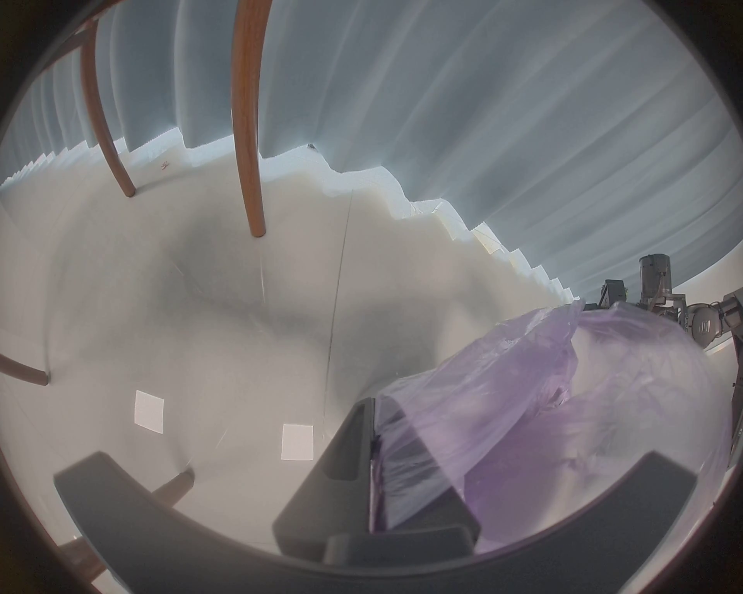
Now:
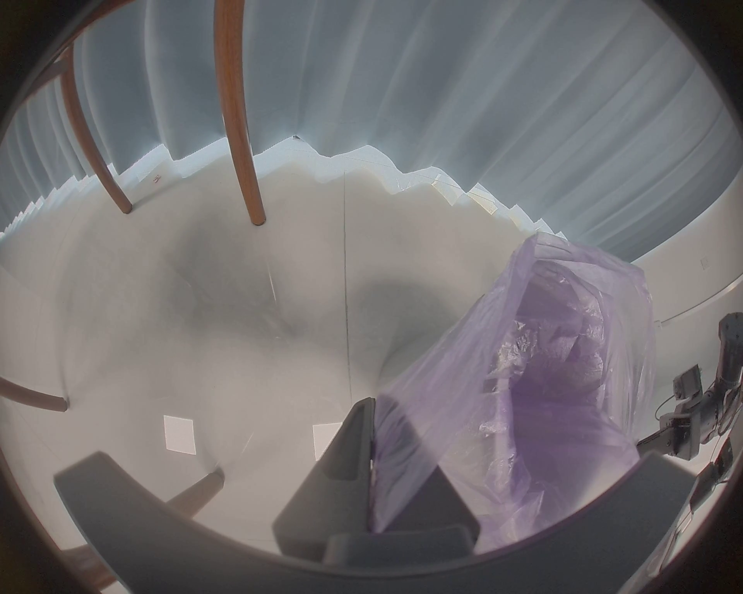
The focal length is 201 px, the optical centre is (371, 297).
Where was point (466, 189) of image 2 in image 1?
[470, 226]
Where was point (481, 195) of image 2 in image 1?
[484, 234]
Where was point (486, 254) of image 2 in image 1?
[478, 294]
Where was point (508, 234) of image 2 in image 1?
[505, 275]
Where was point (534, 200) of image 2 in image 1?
[537, 247]
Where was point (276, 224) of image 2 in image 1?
[275, 238]
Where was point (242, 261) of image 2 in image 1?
[235, 271]
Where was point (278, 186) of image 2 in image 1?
[284, 197]
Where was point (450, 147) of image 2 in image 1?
[462, 182]
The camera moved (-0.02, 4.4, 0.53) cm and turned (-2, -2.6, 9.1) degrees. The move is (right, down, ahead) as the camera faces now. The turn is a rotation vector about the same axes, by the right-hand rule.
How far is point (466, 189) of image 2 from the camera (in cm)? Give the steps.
Match in image 1: (470, 226)
Lens distortion: too large to triangulate
Depth ≈ 53.6 cm
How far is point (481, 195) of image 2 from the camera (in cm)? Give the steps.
Match in image 1: (484, 234)
Lens distortion: too large to triangulate
Depth ≈ 63.5 cm
